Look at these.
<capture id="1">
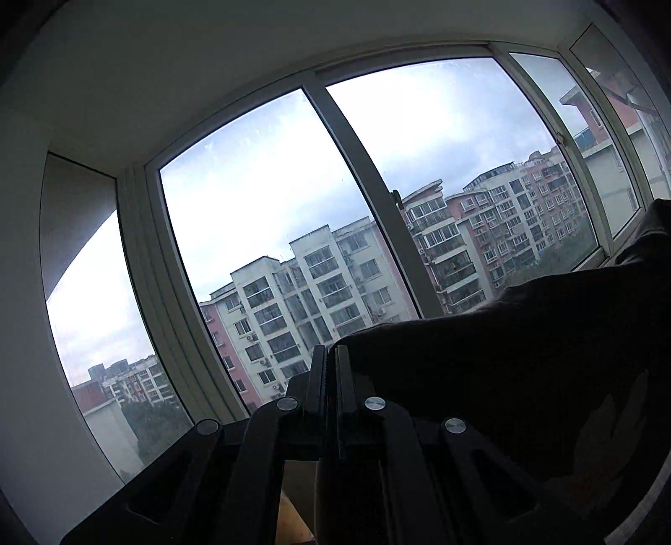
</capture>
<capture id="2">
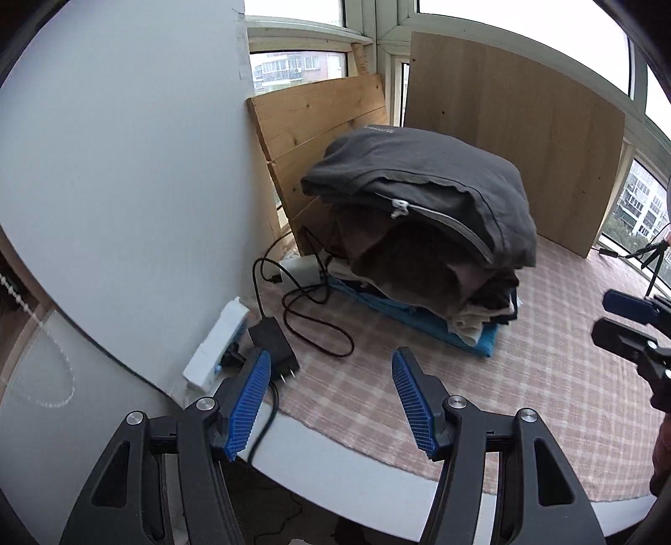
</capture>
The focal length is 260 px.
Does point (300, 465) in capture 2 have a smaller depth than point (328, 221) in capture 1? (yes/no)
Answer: yes
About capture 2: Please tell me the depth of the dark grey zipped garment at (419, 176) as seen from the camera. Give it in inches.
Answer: 9.5 inches
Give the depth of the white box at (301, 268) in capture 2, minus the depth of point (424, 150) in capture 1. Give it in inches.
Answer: -11.4 inches
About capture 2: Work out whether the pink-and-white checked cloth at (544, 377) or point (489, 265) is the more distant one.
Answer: the pink-and-white checked cloth at (544, 377)
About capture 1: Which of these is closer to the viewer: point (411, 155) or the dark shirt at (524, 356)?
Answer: the dark shirt at (524, 356)
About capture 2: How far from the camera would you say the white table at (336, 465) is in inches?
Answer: 8.7 inches
